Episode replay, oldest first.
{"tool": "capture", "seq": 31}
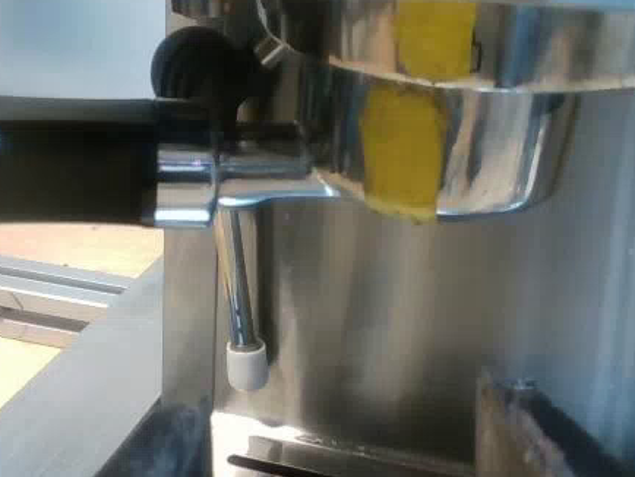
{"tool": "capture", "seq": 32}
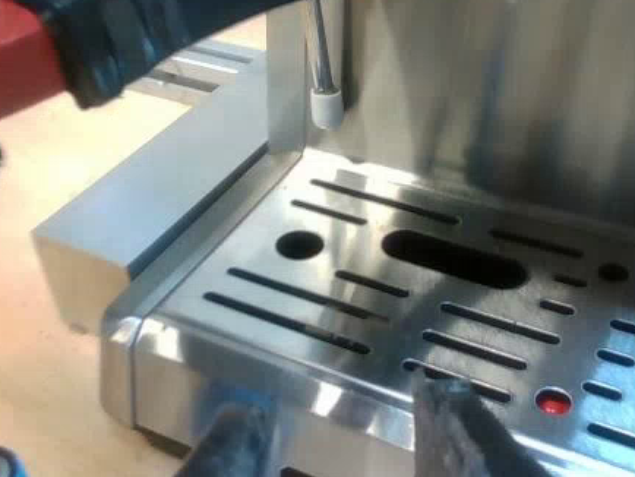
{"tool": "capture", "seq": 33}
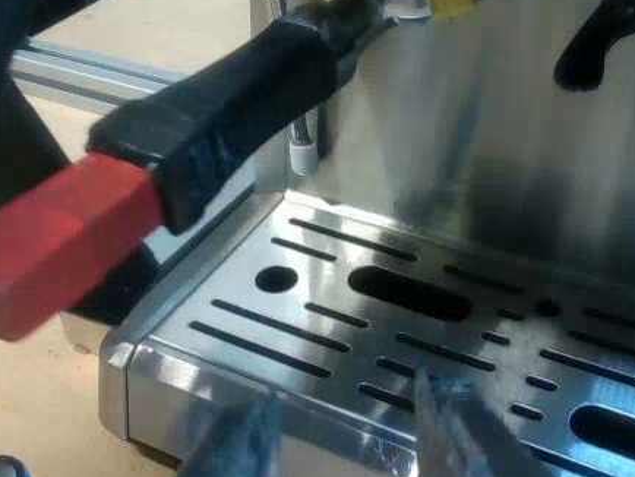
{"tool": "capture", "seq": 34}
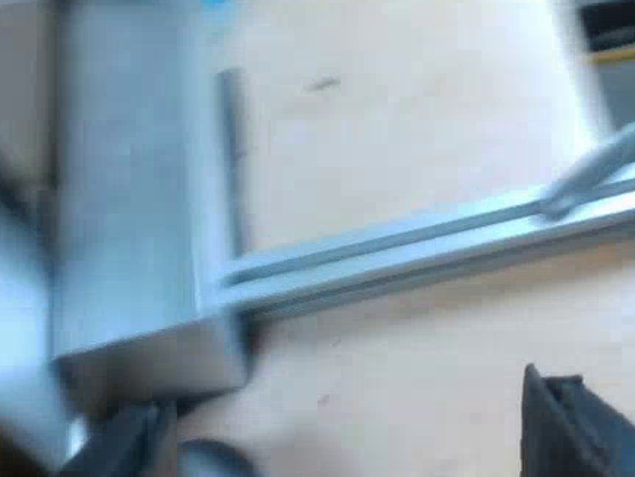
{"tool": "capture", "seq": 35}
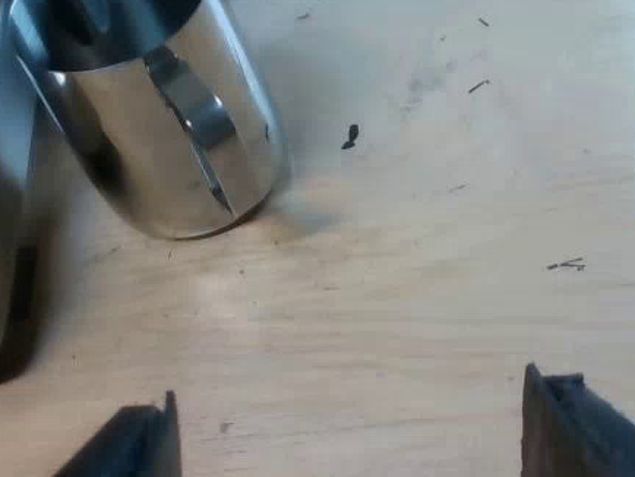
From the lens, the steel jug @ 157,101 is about 29 cm away.
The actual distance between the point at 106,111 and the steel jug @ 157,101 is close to 2 cm.
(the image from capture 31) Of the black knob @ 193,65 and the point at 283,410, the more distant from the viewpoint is the point at 283,410.
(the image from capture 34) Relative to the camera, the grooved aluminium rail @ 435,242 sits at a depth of 49 cm.
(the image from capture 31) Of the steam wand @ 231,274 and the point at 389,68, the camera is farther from the steam wand @ 231,274.
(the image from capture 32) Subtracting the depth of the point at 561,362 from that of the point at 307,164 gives 11 cm.
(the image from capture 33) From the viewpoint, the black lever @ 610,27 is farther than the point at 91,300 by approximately 5 cm.
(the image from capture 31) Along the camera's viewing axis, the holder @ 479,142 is 17 cm out.
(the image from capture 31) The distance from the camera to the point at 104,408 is 32 cm.
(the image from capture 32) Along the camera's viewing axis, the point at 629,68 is 31 cm out.
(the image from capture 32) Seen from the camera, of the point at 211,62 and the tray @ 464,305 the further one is the point at 211,62.
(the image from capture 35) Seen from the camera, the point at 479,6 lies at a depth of 39 cm.
